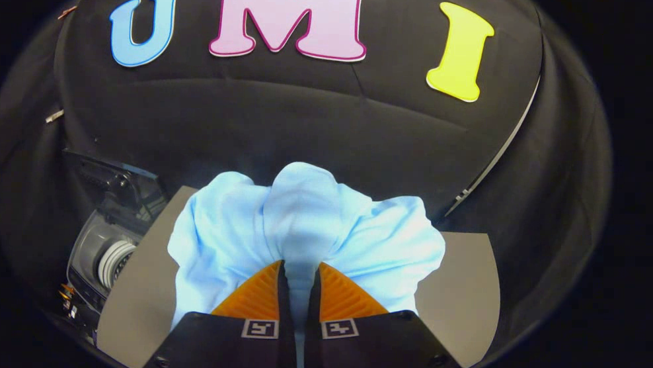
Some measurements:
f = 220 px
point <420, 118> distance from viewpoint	44.0 centimeters
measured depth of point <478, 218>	57.6 centimeters
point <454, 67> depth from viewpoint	33.9 centimeters
